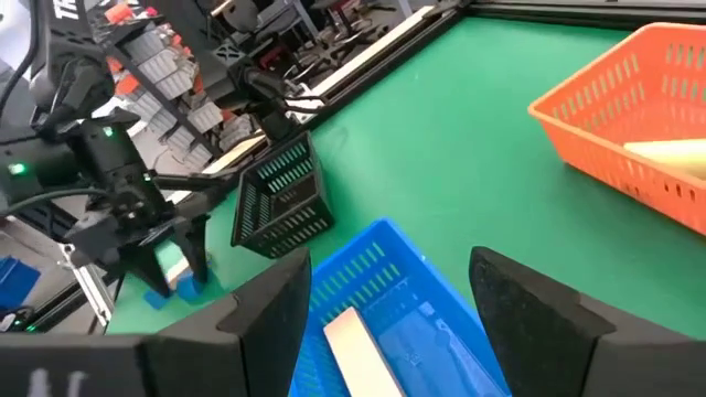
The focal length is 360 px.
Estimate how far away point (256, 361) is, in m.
0.064
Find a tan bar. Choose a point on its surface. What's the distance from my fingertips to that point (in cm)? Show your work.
Where the fingertips would meet: pixel (389, 260), depth ≈ 10.9 cm
Tan bar: pixel (355, 342), depth ≈ 24.5 cm
Ahead = object depth - fingertip depth = 24.5 - 10.9 = 13.6 cm
Right of the fingertips ≈ -1.0 cm
Down from the fingertips ≈ 8.0 cm
Straight-line distance = sqrt(ahead^2 + right^2 + down^2) = sqrt(13.6^2 + (-1.0)^2 + 8.0^2) = 15.8 cm
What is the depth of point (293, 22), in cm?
323.6
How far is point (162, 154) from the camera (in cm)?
314.5
